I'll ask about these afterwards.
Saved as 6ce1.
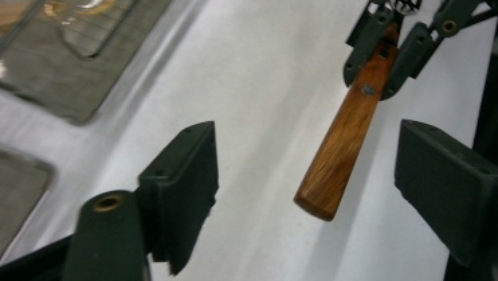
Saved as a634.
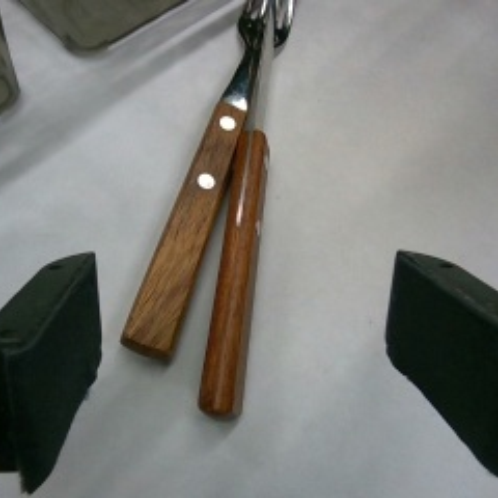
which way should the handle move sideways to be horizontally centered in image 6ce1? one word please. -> left
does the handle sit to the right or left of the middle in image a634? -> left
